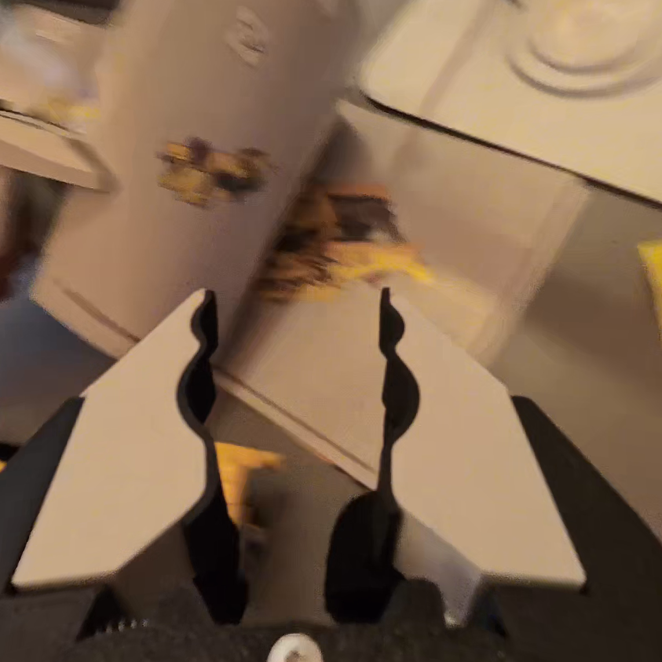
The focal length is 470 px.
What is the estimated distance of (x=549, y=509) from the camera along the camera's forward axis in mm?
72

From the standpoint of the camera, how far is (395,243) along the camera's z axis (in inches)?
10.39

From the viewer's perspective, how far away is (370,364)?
0.794 feet

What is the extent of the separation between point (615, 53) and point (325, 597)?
0.314 metres

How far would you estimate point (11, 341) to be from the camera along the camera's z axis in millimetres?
304

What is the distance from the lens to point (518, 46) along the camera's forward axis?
28.5 cm

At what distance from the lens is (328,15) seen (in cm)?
21.4

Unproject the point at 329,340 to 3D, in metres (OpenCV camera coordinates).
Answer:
(-0.003, 0.006, 0.252)

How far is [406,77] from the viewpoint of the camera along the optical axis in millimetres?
302

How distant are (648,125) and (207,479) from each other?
0.938 ft

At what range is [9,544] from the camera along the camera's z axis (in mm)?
62

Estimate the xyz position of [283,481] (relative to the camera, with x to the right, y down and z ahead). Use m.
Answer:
(-0.025, 0.076, 0.231)

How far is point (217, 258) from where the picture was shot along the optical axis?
0.223 m

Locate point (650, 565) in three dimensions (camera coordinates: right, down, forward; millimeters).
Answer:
(43, 32, 65)
